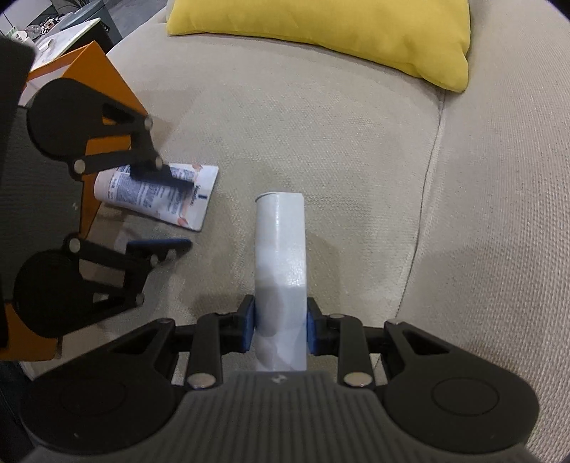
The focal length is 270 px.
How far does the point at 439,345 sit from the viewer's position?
70 mm

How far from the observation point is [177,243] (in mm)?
181

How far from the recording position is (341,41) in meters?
0.229

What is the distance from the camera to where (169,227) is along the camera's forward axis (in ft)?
0.656

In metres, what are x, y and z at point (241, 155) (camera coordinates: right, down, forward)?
(-0.042, -0.078, 0.221)

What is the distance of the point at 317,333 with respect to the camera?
97mm

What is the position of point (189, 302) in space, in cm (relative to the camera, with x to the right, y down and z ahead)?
(-7.4, 4.3, 18.6)

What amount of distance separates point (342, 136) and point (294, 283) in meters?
0.159

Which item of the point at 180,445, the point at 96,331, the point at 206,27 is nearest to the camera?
the point at 180,445

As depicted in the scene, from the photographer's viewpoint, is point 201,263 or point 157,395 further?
point 201,263

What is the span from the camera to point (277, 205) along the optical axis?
0.133m

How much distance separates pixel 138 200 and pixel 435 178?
25.0 cm

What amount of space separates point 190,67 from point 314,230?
265 millimetres

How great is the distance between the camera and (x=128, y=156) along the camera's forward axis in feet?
0.417

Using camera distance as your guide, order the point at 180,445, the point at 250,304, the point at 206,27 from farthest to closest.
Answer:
the point at 206,27 > the point at 250,304 > the point at 180,445

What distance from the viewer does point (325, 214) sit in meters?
0.204

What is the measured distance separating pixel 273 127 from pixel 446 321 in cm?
21.1

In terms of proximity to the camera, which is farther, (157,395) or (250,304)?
(250,304)

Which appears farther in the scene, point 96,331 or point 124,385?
point 96,331

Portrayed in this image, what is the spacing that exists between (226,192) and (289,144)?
70mm

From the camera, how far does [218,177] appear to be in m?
0.215

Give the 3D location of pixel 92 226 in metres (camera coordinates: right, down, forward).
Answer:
(-0.190, -0.018, 0.205)

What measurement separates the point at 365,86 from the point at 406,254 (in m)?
0.184
